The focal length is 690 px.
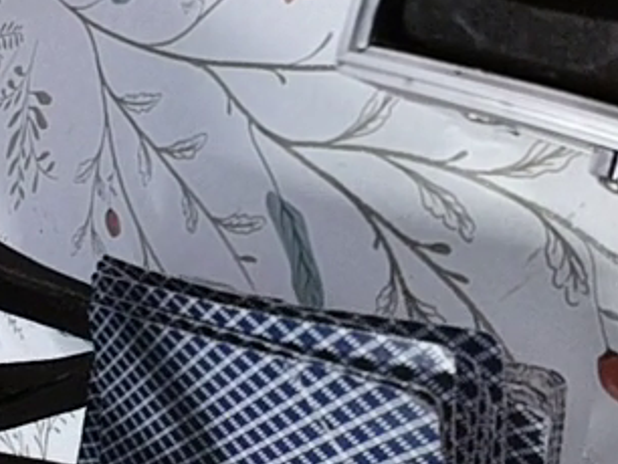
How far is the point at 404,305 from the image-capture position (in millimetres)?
122

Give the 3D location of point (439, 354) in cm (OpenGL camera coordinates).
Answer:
(1.7, -1.6, -8.7)

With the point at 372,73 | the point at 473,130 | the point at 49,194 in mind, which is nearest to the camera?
the point at 372,73

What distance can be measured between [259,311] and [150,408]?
3.3 cm

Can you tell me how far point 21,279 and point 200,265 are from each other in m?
0.041

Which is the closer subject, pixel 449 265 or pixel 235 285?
pixel 449 265

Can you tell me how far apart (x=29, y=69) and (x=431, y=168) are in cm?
15.3

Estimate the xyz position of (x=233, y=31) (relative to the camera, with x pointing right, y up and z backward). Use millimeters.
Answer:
(-18, 46, -153)

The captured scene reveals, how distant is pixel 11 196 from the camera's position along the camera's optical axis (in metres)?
0.214

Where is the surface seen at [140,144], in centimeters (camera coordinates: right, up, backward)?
(-4.3, 2.2, -17.1)

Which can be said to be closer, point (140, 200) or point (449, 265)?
point (449, 265)

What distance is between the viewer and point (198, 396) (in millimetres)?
112

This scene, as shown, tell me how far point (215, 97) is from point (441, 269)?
69 millimetres

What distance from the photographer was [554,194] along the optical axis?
10.5 centimetres

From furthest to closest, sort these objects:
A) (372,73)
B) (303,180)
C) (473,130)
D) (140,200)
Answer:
(140,200) > (303,180) > (473,130) > (372,73)

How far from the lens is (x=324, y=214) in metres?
0.134

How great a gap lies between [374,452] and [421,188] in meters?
0.050

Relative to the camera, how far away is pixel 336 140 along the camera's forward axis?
133 mm

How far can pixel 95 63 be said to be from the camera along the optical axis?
7.37 inches

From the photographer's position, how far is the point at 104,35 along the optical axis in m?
0.185

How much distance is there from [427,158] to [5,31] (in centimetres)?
18.0

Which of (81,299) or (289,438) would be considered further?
(81,299)

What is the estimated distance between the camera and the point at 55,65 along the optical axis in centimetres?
20.2
